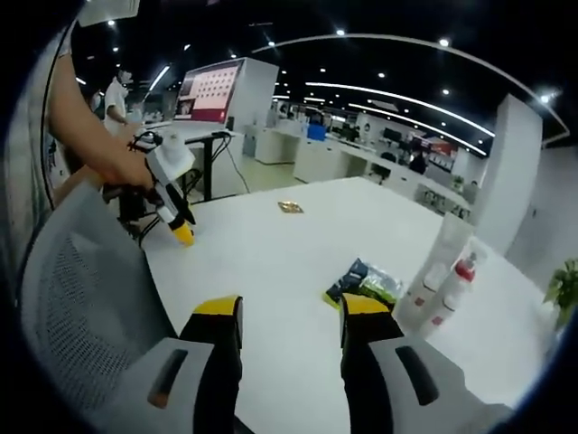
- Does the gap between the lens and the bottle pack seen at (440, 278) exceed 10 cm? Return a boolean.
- true
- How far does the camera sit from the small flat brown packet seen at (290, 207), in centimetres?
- Close to 55.8 cm.
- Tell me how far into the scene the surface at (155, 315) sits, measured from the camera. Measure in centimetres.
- Roughly 18.6 cm from the viewpoint.
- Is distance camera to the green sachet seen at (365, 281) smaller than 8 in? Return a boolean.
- false
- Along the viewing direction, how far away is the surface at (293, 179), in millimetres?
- The camera is 3262 mm from the surface at (293, 179).
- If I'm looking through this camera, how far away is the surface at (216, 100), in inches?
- Estimated at 19.1 in.
